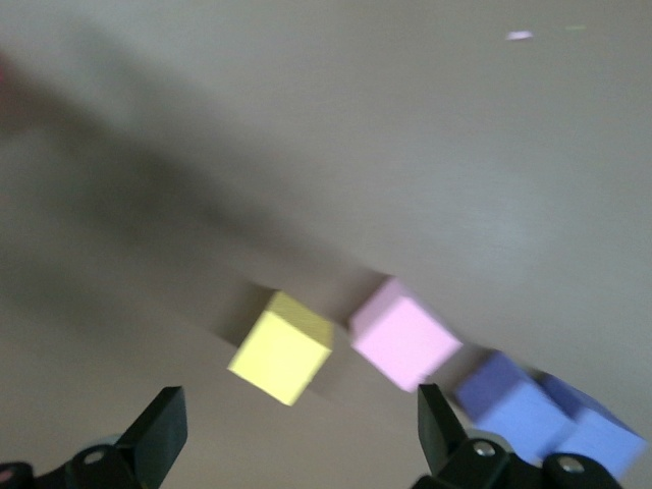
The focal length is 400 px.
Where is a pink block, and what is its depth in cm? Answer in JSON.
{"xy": [405, 334], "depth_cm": 31.0}
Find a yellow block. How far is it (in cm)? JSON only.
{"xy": [282, 346], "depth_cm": 32.1}
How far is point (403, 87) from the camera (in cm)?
34.0
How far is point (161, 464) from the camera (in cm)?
12.7
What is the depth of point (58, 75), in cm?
34.9
